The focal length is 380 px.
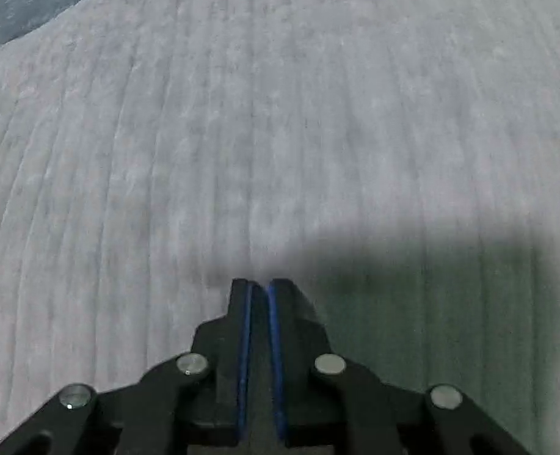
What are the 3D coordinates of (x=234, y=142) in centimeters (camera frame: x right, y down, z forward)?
(-1.7, -3.2, 14.1)

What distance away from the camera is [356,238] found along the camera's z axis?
123mm

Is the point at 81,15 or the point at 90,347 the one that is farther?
the point at 81,15

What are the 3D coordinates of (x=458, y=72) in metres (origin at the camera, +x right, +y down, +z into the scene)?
(0.076, -0.063, 0.136)

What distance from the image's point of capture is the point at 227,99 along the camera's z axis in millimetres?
148

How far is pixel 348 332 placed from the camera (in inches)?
4.53

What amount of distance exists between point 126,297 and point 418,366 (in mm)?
103

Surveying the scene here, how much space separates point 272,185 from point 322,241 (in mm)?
27

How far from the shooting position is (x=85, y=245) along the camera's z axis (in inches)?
5.38

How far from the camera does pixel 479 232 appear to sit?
0.116 meters

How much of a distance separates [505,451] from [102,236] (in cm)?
14.6

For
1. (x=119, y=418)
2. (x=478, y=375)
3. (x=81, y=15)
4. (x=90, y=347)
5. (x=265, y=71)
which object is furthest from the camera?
(x=81, y=15)

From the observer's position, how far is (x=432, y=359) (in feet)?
0.353

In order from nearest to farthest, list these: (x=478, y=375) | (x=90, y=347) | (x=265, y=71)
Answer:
(x=478, y=375) → (x=90, y=347) → (x=265, y=71)

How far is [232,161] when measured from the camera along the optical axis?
0.455 feet

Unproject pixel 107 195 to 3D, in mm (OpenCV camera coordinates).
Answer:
(-70, -12, 142)

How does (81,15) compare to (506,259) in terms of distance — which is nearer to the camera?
(506,259)

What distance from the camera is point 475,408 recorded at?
0.221ft

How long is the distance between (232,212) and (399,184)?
5.9 cm

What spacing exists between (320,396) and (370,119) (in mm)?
100

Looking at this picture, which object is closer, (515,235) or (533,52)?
(515,235)

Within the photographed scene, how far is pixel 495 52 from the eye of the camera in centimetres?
13.6

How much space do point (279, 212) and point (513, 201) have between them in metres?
0.085
